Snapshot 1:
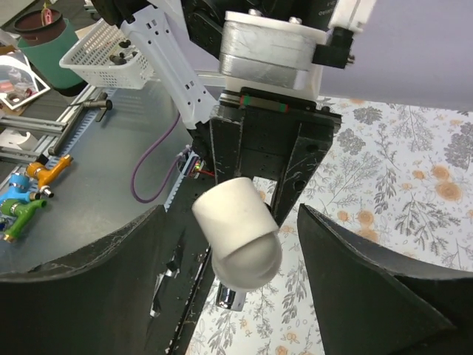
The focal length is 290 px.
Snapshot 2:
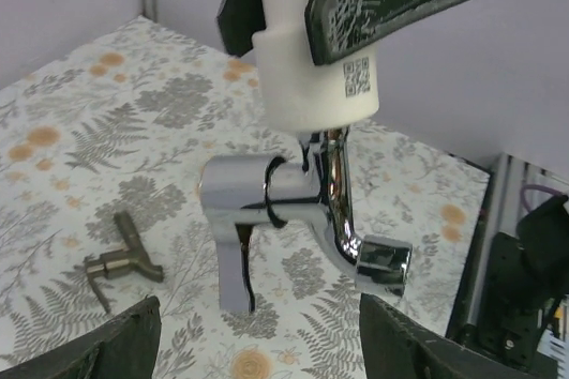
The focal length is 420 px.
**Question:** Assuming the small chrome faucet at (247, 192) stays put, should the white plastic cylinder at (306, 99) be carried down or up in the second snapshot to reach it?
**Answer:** down

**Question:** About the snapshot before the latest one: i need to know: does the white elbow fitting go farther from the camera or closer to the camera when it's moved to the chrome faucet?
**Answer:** farther

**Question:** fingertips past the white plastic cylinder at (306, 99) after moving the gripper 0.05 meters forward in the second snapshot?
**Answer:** yes

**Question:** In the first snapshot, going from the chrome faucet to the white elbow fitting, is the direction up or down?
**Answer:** up

